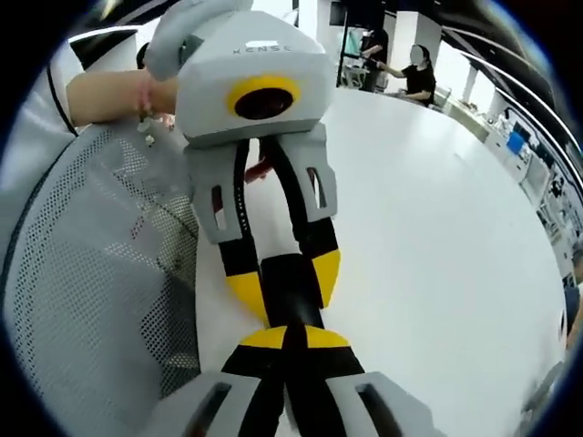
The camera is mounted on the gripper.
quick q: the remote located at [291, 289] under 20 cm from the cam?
Yes.

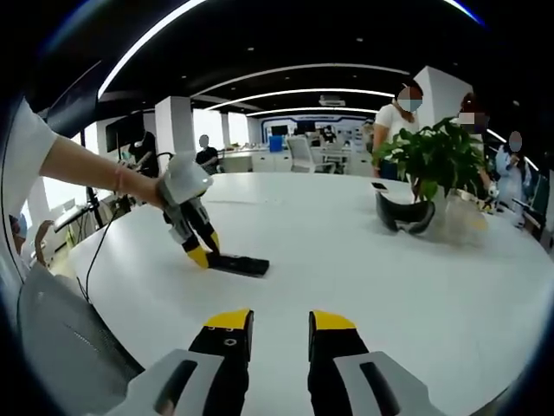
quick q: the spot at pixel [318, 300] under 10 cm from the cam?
No.

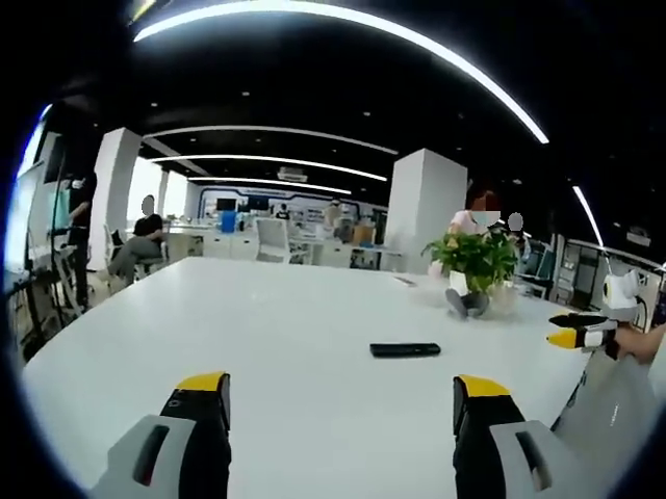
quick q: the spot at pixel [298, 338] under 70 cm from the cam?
Yes.

